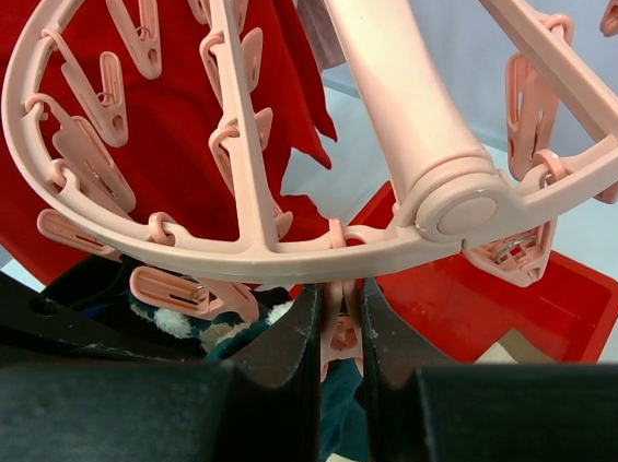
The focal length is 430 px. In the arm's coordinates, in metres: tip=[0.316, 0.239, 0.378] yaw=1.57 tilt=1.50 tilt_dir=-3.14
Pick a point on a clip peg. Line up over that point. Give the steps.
Clip peg: at (345, 341)
Where the gripper would land: (342, 285)
Gap right in the image ≈ -0.001 m
Gap up in the image ≈ -0.018 m
Image right, in the arm's axes = (cos(yaw), sin(yaw)) = (cos(1.57), sin(1.57)) = (0.001, 1.000)
Image up, in the arm's axes = (-sin(yaw), cos(yaw)) = (-1.000, 0.001)
Move = gap right × image right + gap up × image up = -0.001 × (0.001, 1.000) + (-0.018) × (-1.000, 0.001) = (0.018, -0.001) m
Goal = tip + move = (0.316, 0.239) + (0.018, -0.001) = (0.334, 0.238) m
Distance to move = √(0.018² + (-0.001)²) = 0.018 m
Lined up to begin with (within 0.02 m)? 0.018 < 0.02, so yes
